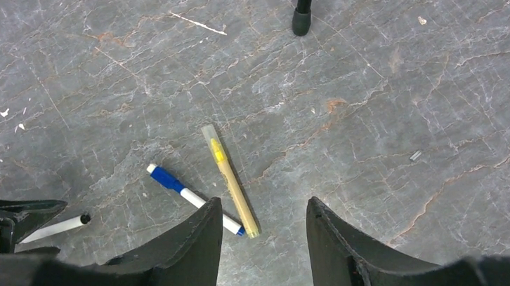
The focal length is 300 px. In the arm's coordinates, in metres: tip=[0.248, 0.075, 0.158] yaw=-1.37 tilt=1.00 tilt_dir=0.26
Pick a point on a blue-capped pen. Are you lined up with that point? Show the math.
Blue-capped pen: pixel (162, 176)
Where the gripper would land if lowered vertically: (278, 202)
Offset right in the image ≈ -0.112 m
Offset up in the image ≈ 0.025 m
Image right, in the arm's axes = (cos(yaw), sin(yaw)) = (cos(-1.37), sin(-1.37)) = (0.199, -0.980)
Image up, in the arm's axes = (-sin(yaw), cos(yaw)) = (0.980, 0.199)
Move = offset right * image right + offset up * image up = -0.112 * (0.199, -0.980) + 0.025 * (0.980, 0.199) = (0.002, 0.115) m
Goal = tip + move = (0.248, 0.075) + (0.002, 0.115) = (0.250, 0.190) m
Length of the move = sqrt(0.002^2 + 0.115^2) = 0.115 m
Lined up (within 0.02 m)? 0.115 >= 0.02, so no
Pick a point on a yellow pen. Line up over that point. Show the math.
Yellow pen: pixel (210, 133)
Where the gripper would land if lowered vertically: (278, 202)
Offset right in the image ≈ -0.067 m
Offset up in the image ≈ 0.068 m
Image right, in the arm's axes = (cos(yaw), sin(yaw)) = (cos(-1.37), sin(-1.37)) = (0.199, -0.980)
Image up, in the arm's axes = (-sin(yaw), cos(yaw)) = (0.980, 0.199)
Move = offset right * image right + offset up * image up = -0.067 * (0.199, -0.980) + 0.068 * (0.980, 0.199) = (0.053, 0.079) m
Goal = tip + move = (0.248, 0.075) + (0.053, 0.079) = (0.301, 0.154) m
Length of the move = sqrt(0.053^2 + 0.079^2) = 0.095 m
Lined up before the move (within 0.02 m)? 0.095 >= 0.02, so no
